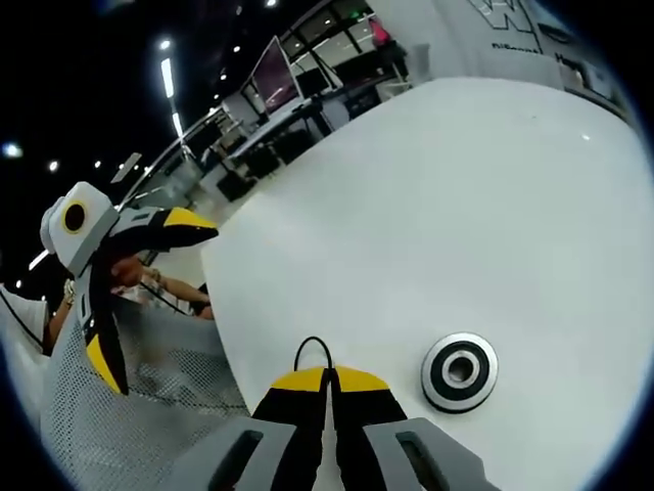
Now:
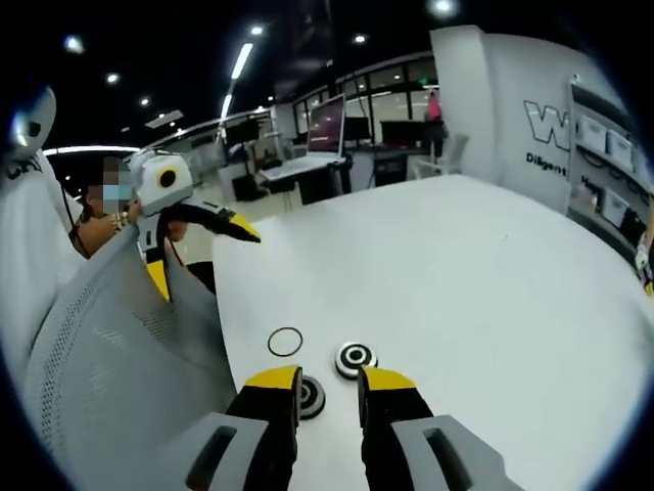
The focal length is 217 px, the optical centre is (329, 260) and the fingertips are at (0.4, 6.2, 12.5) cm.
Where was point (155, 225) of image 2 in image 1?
[88, 283]
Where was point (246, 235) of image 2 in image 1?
[198, 232]
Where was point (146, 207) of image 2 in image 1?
[70, 266]
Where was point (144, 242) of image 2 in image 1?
[81, 314]
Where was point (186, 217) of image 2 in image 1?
[127, 250]
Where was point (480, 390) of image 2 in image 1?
out of view
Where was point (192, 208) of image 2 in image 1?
[122, 234]
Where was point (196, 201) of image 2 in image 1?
[124, 223]
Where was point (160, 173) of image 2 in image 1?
[63, 217]
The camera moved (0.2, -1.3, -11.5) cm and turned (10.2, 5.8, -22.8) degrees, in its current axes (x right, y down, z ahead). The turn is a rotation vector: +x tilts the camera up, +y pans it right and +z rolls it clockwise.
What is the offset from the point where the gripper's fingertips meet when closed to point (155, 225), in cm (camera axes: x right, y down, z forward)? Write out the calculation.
Same point in image 1: (88, 283)
Lens distortion: too large to triangulate
Depth by eye ≈ 19.4 cm
Right of the camera ≈ -20.7 cm
Down from the camera ≈ -4.1 cm
Offset = (right, down, depth) - fingertips = (-20.7, -4.1, 19.4) - (0.4, 6.2, 12.5) = (-21.1, -10.3, 6.9) cm
Between the fingers? no
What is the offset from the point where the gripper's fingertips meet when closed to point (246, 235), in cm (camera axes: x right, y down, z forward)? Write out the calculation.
Same point in image 1: (198, 232)
Lens distortion: too large to triangulate
Depth by eye ≈ 25.2 cm
Right of the camera ≈ -10.2 cm
Down from the camera ≈ -3.0 cm
Offset = (right, down, depth) - fingertips = (-10.2, -3.0, 25.2) - (0.4, 6.2, 12.5) = (-10.6, -9.2, 12.7) cm
Between the fingers? no
